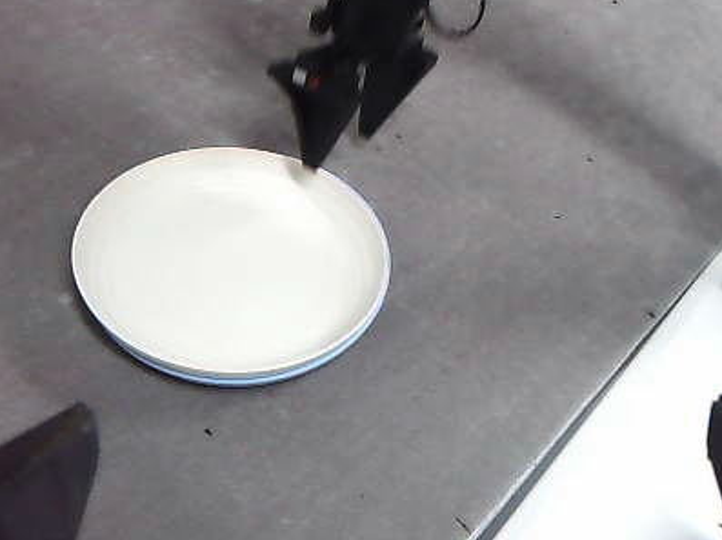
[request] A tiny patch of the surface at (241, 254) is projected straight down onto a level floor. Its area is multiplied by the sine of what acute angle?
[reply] 85°
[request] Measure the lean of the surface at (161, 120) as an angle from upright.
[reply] 90°
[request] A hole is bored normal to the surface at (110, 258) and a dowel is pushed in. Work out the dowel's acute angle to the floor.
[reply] 66°
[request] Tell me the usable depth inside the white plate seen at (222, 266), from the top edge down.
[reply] 1.9 centimetres
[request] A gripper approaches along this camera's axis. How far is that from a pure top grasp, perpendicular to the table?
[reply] 39°
